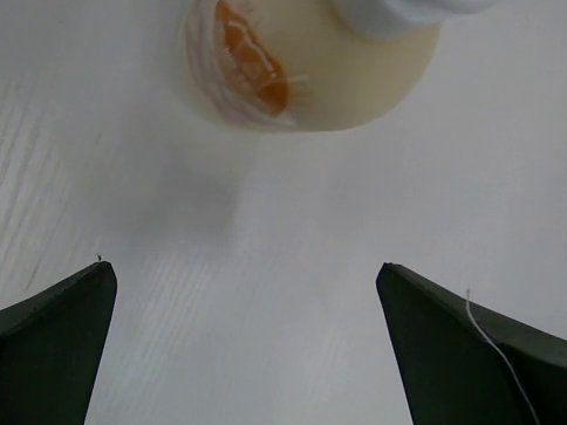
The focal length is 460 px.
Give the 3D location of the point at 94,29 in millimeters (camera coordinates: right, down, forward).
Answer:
(-93, -90, 219)

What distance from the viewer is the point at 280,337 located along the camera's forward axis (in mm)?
278

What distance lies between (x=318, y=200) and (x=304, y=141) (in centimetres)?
3.6

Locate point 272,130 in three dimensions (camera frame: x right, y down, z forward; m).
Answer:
(-0.006, -0.044, 0.248)

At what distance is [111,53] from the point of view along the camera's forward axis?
0.223 m

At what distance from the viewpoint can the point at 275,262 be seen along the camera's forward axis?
0.886ft

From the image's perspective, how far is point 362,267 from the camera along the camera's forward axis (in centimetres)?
29.1

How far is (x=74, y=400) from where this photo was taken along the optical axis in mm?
113

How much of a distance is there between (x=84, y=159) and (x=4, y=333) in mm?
156

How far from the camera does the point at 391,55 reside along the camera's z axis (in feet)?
0.445

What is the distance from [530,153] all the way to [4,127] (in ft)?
1.066

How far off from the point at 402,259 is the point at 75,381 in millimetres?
228

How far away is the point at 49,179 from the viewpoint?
22.1 cm

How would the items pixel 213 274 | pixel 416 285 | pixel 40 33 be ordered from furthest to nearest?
1. pixel 213 274
2. pixel 40 33
3. pixel 416 285

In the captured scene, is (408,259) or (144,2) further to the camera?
(408,259)

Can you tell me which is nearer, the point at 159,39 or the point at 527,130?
the point at 159,39

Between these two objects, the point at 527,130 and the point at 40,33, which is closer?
the point at 40,33

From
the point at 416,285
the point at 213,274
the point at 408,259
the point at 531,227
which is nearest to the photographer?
the point at 416,285

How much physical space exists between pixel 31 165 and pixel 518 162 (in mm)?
304

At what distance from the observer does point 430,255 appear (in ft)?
1.010

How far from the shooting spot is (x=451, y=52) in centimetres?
29.1

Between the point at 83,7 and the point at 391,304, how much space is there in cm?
19.7

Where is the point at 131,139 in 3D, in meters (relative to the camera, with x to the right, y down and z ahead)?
(-0.079, -0.038, 0.232)
